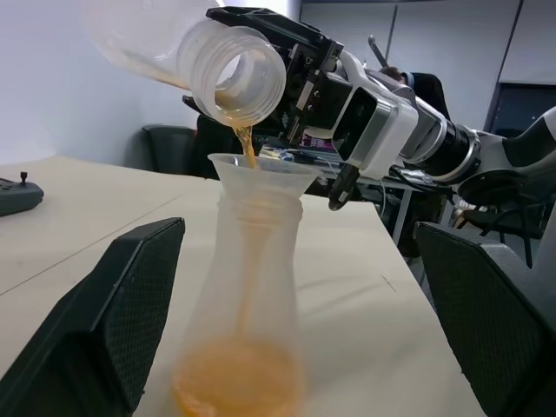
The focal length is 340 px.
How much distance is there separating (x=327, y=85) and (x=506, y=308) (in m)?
0.16

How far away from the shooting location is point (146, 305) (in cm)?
7.2

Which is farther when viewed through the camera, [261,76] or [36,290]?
[36,290]

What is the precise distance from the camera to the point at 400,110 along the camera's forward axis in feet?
0.65

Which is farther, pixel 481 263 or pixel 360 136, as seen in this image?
pixel 360 136

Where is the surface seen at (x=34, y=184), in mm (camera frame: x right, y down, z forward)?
(-381, -39, 531)

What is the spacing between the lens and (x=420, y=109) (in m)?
0.28

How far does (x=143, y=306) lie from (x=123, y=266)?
0.033 ft

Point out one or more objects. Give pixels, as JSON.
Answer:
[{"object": "funnel", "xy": [262, 170]}]

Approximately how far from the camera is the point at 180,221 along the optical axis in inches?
3.94

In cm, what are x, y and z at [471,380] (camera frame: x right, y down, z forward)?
(4.3, 3.8, 7.5)

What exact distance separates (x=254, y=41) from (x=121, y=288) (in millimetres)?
145

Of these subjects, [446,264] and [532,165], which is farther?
[532,165]

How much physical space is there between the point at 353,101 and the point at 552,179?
0.26m

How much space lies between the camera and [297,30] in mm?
184

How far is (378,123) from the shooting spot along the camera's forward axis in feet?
0.67

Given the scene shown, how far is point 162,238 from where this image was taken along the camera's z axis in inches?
3.24

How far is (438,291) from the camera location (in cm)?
9.0
